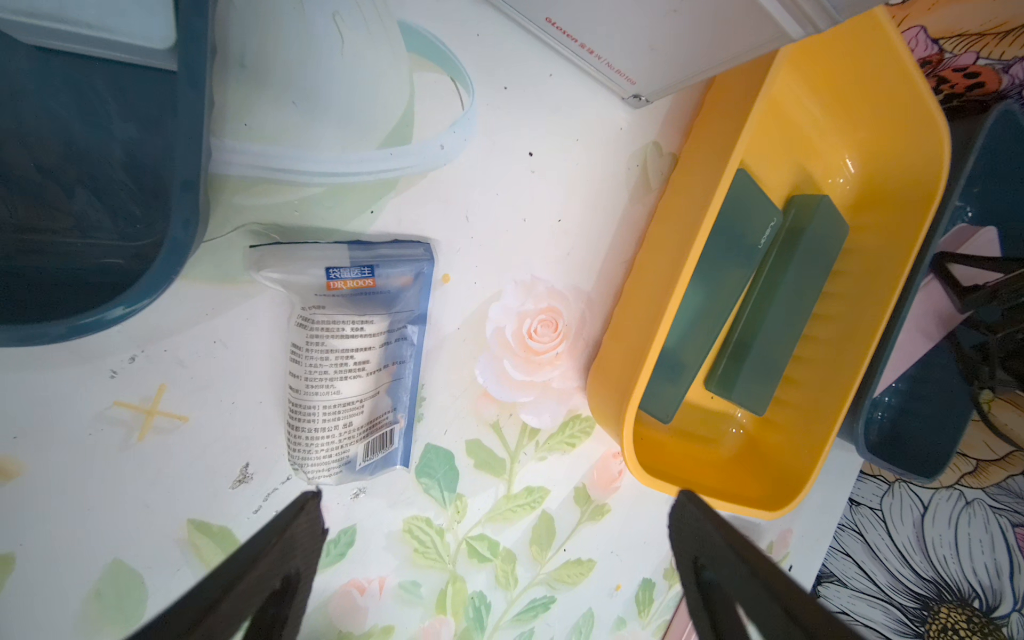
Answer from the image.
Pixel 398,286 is 22 millimetres above the work surface.
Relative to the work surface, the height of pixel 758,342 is 30 millimetres.
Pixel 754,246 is 32 millimetres above the work surface.
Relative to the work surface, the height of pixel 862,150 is 26 millimetres.
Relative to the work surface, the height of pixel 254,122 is 0 millimetres.
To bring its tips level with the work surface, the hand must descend 164 millimetres.
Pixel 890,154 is 43 millimetres above the work surface.
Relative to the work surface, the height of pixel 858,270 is 42 millimetres.
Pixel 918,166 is 60 millimetres above the work surface.
